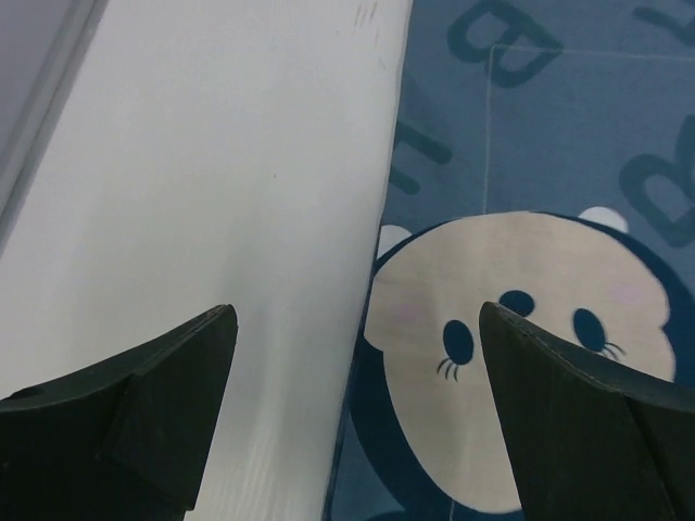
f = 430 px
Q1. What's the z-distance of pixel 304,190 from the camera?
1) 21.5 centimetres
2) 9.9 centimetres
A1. 1

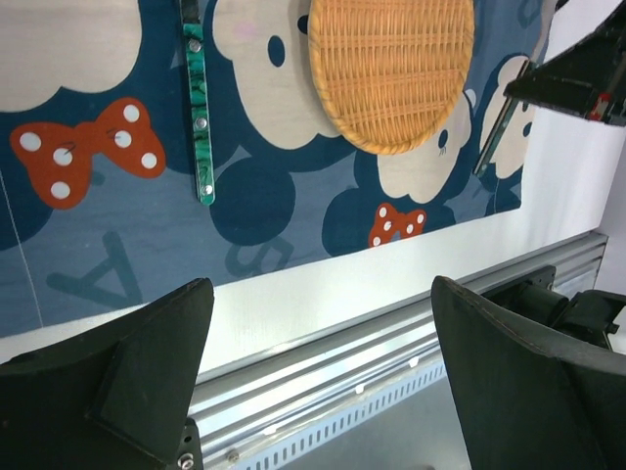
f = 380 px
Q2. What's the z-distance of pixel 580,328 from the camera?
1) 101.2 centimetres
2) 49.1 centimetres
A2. 2

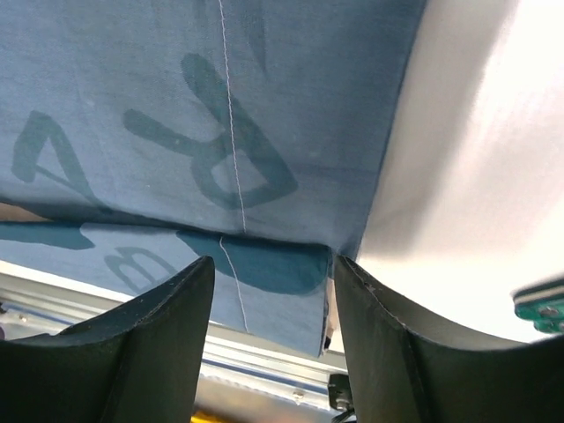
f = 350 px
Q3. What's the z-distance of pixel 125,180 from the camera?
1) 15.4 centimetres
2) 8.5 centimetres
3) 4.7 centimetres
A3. 1

